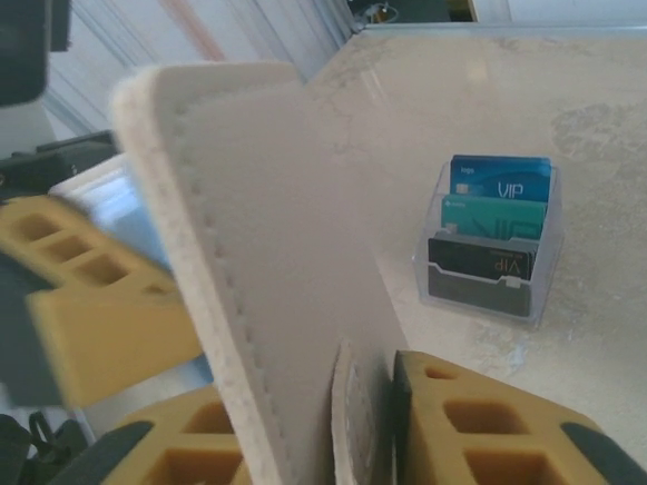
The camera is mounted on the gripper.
For the fingers to line up with the card holder near (513, 296), the hand should shift 0.122 m right.
Along the gripper's pointing direction, the blue credit card near (508, 178) lies ahead of the fingertips by 0.280 m.
Ignoring sideways offset, the card holder near (513, 296) is ahead of the fingertips along the gripper's axis by 0.211 m.
Centering the tool tip on the blue credit card near (508, 178) calls for a sideways translation of 0.127 m right.
